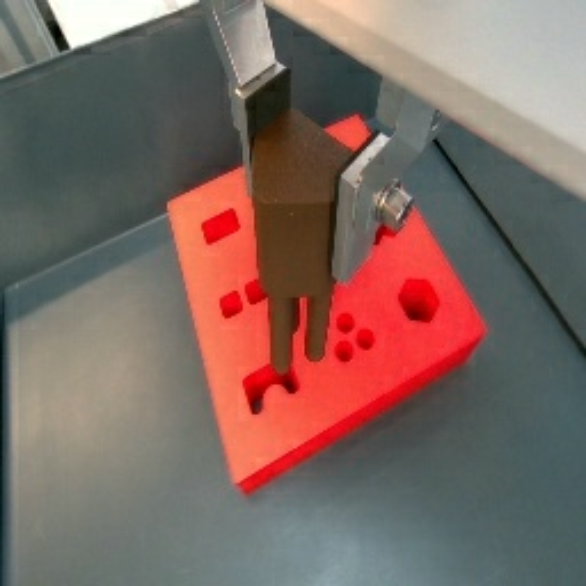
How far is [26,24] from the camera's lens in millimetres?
348

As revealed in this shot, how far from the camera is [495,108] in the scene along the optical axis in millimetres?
63

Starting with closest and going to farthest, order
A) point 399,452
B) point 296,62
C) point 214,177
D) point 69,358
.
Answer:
1. point 399,452
2. point 69,358
3. point 296,62
4. point 214,177

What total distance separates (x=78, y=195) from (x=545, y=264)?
0.492 meters

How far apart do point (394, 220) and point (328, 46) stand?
1.176ft

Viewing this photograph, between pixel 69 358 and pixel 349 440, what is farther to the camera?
pixel 69 358

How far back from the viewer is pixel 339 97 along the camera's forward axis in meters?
0.448

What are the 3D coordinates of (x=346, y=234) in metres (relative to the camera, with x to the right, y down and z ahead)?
(0.020, -0.015, 0.120)

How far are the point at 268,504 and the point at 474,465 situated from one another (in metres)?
0.180

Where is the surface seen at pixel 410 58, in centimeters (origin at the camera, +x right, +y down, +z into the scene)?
(2.5, -3.5, 7.1)

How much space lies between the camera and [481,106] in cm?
6.5

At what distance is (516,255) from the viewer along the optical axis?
38.5 centimetres

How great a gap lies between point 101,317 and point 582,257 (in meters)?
0.486

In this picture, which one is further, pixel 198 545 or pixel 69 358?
pixel 69 358

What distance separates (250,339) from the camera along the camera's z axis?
31.0cm

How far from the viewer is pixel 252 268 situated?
0.337 meters

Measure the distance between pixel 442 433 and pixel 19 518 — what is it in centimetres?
37.8

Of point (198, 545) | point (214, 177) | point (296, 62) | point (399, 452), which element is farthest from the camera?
point (214, 177)

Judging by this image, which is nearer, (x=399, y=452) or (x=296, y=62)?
(x=399, y=452)

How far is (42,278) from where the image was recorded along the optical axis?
40.8cm

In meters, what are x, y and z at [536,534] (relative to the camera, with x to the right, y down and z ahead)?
(0.202, 0.146, 0.285)

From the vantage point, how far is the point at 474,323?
304mm

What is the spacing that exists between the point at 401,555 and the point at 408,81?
0.963ft
